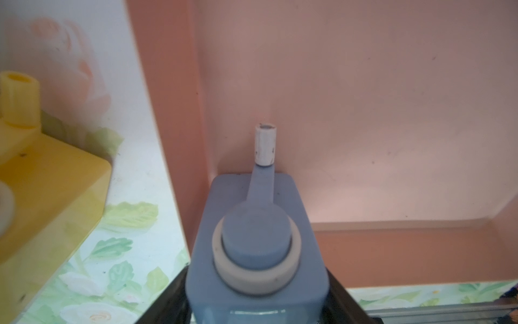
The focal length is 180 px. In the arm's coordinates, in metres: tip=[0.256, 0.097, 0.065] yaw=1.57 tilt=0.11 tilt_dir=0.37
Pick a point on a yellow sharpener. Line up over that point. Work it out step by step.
Yellow sharpener: pixel (54, 179)
Going straight down, the gripper lands at: (253, 200)
Gap right in the image ~ -0.100 m
Gap up in the image ~ 0.040 m
Image right, in the arm's axes = (cos(yaw), sin(yaw)) = (cos(1.57), sin(1.57)) = (0.001, 1.000)
Image up, in the arm's axes = (-sin(yaw), cos(yaw)) = (-1.000, 0.001)
Move = gap right * image right + gap up * image up = -0.100 * (0.001, 1.000) + 0.040 * (-1.000, 0.001) = (-0.040, -0.100) m
Target = tip + move = (0.256, 0.097) + (-0.040, -0.100) = (0.216, -0.003) m
Length of the move = sqrt((-0.040)**2 + (-0.100)**2) = 0.108 m
Lined up to begin with (within 0.02 m)? 0.108 >= 0.02, so no
